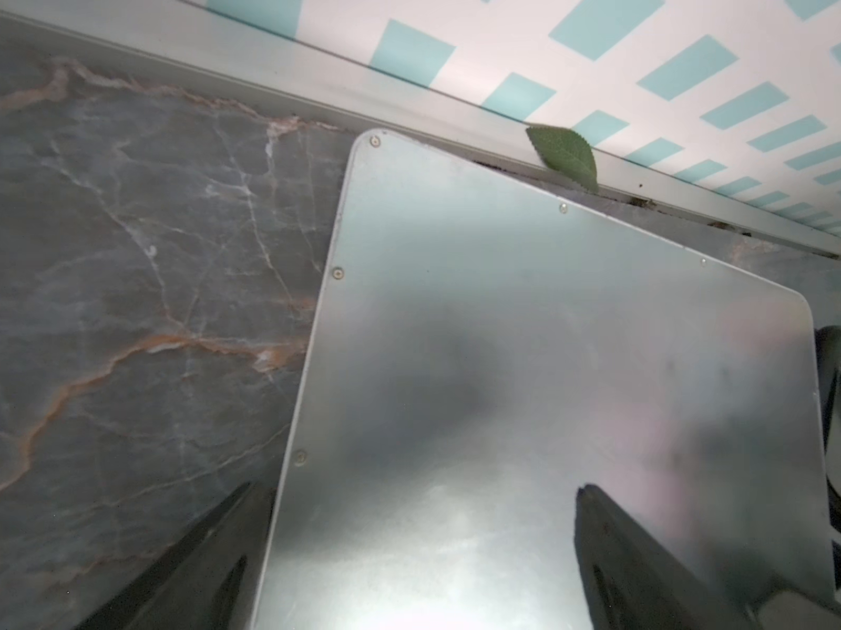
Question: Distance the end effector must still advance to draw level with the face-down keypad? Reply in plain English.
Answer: Estimated 0.061 m.

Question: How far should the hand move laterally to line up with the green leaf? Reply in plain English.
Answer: Should be 0.084 m right.

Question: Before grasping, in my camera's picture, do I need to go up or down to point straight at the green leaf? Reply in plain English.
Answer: Up from the camera's view.

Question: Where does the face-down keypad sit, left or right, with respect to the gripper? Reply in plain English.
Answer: Looks like right.

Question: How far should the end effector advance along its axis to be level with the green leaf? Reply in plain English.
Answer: Roughly 0.154 m.

